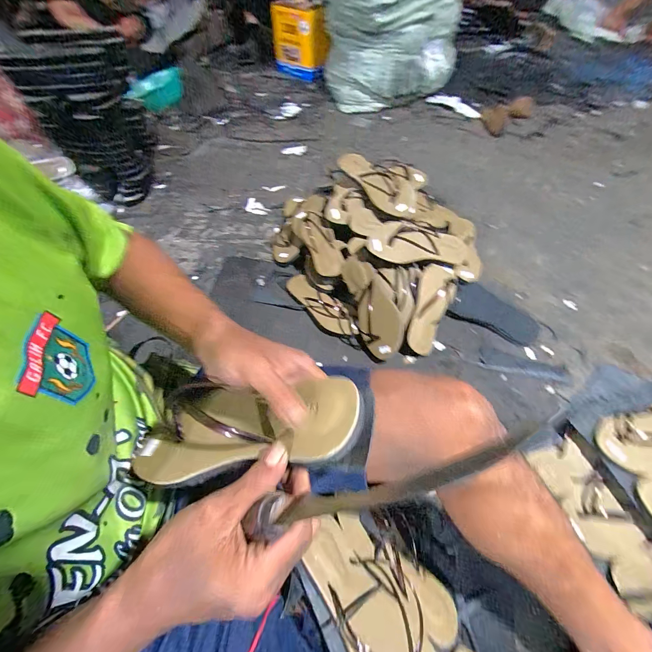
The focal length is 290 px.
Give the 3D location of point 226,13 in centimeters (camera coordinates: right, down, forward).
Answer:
(-51.3, -160.5, 151.1)

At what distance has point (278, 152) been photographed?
3.823ft

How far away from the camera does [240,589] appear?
0.169 metres

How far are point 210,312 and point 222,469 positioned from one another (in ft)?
0.475

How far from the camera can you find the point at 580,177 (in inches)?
40.51

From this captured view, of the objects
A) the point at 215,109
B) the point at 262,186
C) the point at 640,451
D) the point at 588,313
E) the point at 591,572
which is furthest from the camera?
the point at 215,109

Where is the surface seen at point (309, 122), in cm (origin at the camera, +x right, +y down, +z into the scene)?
(-6.9, -85.6, 124.2)

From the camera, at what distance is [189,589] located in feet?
0.561

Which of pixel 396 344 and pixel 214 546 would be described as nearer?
pixel 214 546

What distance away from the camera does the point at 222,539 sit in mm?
186

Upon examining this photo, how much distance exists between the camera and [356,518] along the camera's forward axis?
0.460 meters

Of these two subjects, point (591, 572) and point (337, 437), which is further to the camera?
point (591, 572)

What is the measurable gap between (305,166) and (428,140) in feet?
1.780

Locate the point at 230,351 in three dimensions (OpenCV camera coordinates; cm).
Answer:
(-8.1, 2.1, 24.9)

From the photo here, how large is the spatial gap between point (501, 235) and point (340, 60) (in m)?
1.013

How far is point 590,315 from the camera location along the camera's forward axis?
0.732 metres

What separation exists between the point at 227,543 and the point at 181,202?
106.3 centimetres

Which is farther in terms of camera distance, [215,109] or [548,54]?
[548,54]

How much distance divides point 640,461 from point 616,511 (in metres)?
0.096

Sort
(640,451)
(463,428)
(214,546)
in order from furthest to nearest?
(640,451), (463,428), (214,546)

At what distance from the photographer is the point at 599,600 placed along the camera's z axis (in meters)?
0.330

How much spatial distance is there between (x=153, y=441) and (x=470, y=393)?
1.077 feet

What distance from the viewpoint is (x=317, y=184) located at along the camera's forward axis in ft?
3.348
